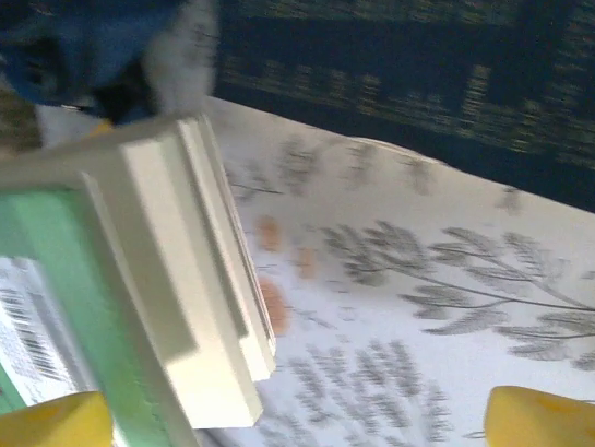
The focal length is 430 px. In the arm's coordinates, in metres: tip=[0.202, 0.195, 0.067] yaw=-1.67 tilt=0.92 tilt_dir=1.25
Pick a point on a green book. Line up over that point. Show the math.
Green book: pixel (83, 355)
Going straight down, the gripper lands at: (457, 326)
Gap right in the image ≈ -0.030 m
Gap up in the image ≈ 0.013 m (as if seen from straight overhead; perspective puts the point's pixel below the landing spot)
Image right, in the arm's axes = (cos(yaw), sin(yaw)) = (cos(-1.67), sin(-1.67)) = (-0.099, -0.995)
Image up, in the arm's axes = (-sin(yaw), cos(yaw)) = (0.995, -0.099)
Move = gap right × image right + gap up × image up = -0.030 × (-0.099, -0.995) + 0.013 × (0.995, -0.099) = (0.016, 0.029) m
Target = tip + move = (0.202, 0.195) + (0.016, 0.029) = (0.218, 0.224) m
Distance to move = √(0.016² + 0.029²) = 0.033 m
Lined up before moving (within 0.02 m)? 0.033 ≥ 0.02, so no
